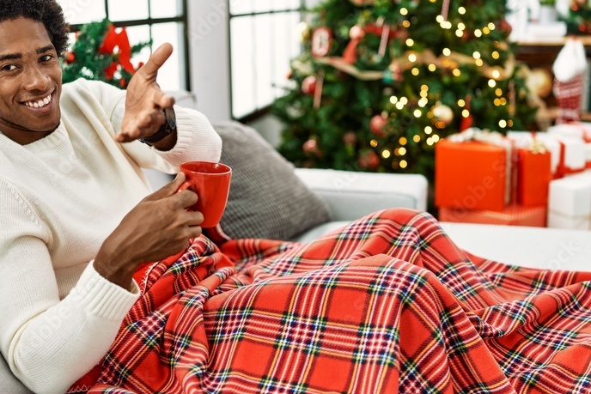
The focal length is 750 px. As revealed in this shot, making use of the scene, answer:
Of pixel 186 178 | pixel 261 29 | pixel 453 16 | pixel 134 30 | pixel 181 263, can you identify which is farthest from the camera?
pixel 261 29

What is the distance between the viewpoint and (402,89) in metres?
3.36

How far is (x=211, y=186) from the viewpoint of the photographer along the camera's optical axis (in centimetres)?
120

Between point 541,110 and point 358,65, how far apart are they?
1269 mm

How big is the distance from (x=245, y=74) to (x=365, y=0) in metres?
0.73

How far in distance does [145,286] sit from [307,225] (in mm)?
902

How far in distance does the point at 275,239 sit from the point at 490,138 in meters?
1.25

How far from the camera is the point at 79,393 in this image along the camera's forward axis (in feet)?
4.33

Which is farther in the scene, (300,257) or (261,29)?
(261,29)

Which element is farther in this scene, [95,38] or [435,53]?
[435,53]

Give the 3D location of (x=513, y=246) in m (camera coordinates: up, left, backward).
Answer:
(-0.13, -0.58, -2.03)

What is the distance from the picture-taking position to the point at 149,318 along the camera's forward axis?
4.38 ft

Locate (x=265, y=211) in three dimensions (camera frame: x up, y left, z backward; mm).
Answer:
(-40, 83, -2051)

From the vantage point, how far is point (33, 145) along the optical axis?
1.41 m

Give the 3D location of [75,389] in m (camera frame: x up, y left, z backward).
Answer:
(-0.33, 0.38, -1.31)

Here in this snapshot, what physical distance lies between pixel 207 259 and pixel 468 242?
0.86 metres

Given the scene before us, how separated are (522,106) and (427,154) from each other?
1.75ft

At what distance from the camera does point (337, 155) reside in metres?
3.53

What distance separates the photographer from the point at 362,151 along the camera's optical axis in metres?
3.53

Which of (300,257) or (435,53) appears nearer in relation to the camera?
(300,257)

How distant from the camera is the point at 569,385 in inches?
51.6

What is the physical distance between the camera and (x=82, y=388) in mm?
1314

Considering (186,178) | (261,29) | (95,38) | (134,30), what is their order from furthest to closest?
1. (261,29)
2. (134,30)
3. (95,38)
4. (186,178)
